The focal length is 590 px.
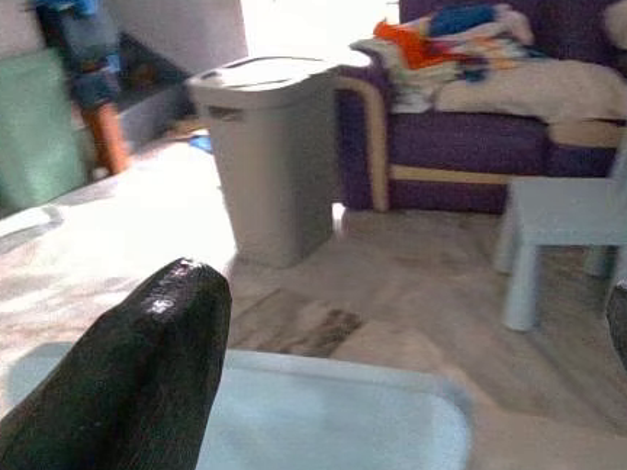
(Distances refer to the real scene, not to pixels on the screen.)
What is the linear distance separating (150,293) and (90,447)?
2.8 centimetres

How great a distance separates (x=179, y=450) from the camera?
0.080 m

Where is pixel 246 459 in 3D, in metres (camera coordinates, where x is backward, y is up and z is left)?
(-0.468, -0.176, 0.052)

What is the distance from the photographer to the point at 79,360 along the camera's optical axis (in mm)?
70

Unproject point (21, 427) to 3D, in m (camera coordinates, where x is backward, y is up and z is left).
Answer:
(-0.062, -0.019, 0.029)

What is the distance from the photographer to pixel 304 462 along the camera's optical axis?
1.496 ft

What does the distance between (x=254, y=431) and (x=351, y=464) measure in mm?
79

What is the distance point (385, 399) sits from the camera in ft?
1.388

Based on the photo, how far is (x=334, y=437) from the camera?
17.41 inches

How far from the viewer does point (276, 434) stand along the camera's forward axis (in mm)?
454

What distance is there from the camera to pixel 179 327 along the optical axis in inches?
3.11

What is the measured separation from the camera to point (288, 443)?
45.4 cm

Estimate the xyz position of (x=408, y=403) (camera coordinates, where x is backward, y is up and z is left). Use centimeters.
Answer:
(-41.9, -12.2, -6.9)

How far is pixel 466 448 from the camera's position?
1.382 ft
